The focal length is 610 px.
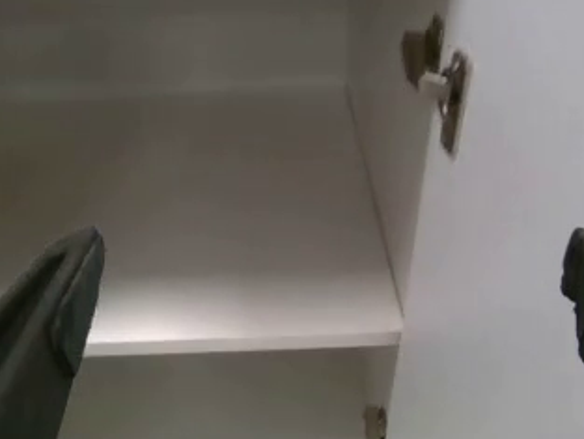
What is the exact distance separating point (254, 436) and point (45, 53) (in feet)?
1.862

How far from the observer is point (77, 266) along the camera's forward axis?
0.107 meters

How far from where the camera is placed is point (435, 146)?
1.282 ft

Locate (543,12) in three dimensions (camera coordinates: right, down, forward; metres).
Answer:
(0.105, -0.086, 0.260)

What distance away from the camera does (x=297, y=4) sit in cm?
79.3

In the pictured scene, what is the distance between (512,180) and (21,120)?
69.9cm

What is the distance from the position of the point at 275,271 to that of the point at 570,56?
36.8cm

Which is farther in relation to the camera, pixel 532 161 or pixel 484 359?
pixel 484 359

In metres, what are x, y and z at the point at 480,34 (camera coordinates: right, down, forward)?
(0.095, -0.094, 0.317)

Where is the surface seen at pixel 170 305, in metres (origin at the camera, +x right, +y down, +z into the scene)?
(-0.109, 0.077, 0.537)

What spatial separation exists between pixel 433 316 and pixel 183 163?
395 millimetres

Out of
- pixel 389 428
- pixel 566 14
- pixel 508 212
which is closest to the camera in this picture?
pixel 566 14

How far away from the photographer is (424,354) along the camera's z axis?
0.453 m

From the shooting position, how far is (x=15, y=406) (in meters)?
0.080

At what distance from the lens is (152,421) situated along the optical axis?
75.5cm

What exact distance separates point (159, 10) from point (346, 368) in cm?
52.3

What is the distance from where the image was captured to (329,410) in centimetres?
76.0

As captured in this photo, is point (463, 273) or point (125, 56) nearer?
point (463, 273)

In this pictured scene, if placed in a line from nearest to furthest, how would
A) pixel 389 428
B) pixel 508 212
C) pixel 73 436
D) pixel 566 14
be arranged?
1. pixel 566 14
2. pixel 508 212
3. pixel 389 428
4. pixel 73 436

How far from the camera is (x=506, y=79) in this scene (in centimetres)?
29.4

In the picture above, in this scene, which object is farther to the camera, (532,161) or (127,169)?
(127,169)

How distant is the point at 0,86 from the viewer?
844mm

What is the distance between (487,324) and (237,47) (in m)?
0.598
